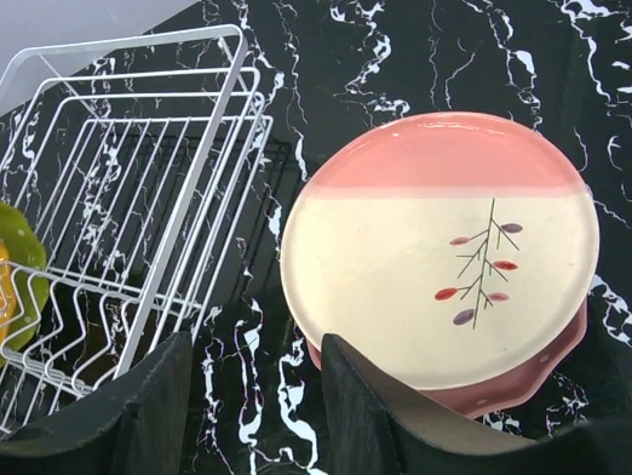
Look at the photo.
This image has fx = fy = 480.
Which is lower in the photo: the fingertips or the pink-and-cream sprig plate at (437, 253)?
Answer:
the fingertips
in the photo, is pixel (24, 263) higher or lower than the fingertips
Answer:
higher
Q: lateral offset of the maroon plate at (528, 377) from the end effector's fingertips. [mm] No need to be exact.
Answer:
165 mm to the right
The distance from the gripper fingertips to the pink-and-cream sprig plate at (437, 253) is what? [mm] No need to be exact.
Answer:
219 mm
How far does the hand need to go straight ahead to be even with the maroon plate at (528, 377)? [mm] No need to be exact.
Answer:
58 mm
